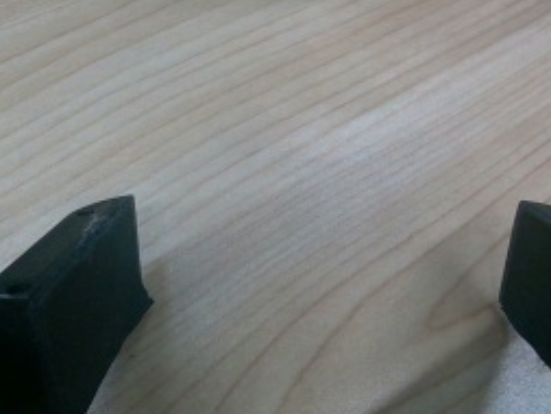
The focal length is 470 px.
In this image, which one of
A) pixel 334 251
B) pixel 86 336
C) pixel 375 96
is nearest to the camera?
pixel 86 336

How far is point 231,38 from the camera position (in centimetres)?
13.7

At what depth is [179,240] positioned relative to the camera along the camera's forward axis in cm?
10.7

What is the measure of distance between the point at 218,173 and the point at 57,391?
63 millimetres

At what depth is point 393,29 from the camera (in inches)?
5.57

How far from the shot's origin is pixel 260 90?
129mm

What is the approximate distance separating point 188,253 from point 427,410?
0.059 meters

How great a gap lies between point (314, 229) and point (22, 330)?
65 mm

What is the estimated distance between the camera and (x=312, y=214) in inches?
4.38

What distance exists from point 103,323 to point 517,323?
8.0 centimetres

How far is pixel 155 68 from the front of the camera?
0.131m

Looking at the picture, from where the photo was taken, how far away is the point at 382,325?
9.9cm

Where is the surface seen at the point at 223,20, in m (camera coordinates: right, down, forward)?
(-0.015, -0.055, 0.141)

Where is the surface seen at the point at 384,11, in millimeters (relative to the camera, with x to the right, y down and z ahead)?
(33, -60, 145)

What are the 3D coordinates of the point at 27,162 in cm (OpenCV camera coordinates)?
(-6.1, -1.1, 11.6)

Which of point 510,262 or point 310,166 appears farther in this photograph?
point 310,166

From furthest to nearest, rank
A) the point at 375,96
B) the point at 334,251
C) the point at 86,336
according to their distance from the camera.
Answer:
the point at 375,96, the point at 334,251, the point at 86,336

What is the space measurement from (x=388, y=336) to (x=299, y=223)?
1.25 inches

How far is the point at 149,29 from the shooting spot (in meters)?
0.138

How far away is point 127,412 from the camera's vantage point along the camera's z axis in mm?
90

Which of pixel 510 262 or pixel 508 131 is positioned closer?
pixel 510 262

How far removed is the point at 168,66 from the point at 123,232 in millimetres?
65
